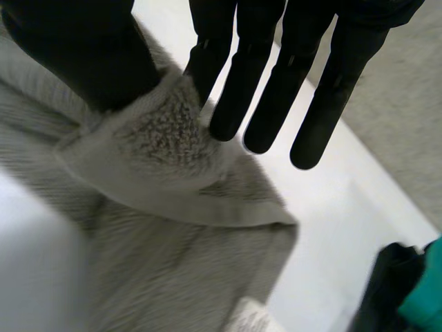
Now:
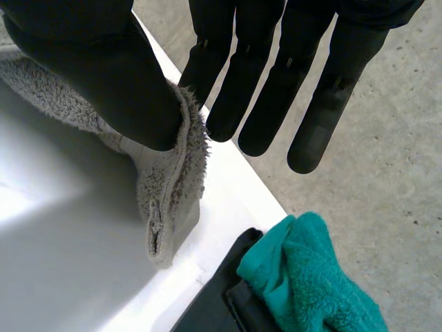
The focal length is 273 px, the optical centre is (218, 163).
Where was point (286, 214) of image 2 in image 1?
[424, 216]
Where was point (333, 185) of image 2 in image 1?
out of view
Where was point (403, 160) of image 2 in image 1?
out of view
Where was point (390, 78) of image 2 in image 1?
out of view
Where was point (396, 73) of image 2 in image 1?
out of view
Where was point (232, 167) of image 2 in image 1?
[355, 162]
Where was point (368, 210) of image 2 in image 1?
out of view
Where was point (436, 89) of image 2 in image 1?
out of view
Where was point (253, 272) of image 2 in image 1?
[429, 318]
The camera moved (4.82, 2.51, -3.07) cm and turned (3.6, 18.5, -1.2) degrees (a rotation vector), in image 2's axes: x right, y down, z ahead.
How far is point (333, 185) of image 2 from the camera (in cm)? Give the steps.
Same point in image 1: out of view, so can't triangulate
Depth by eye ~ 58.9 cm
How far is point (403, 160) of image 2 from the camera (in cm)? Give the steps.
Same point in image 1: out of view, so can't triangulate
Depth by eye ~ 53.4 cm
